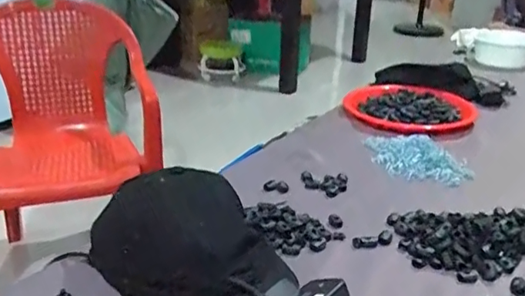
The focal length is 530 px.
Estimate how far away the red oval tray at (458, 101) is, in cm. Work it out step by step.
Edges: (342, 102), (477, 117)
Actual span: about 28.1 cm
Span in pixels = sqrt((477 - 342)^2 + (117 - 102)^2) = 136 px
Depth = focal length * actual span / span in pixels = 530 * 28.1 / 136 = 109.5 cm
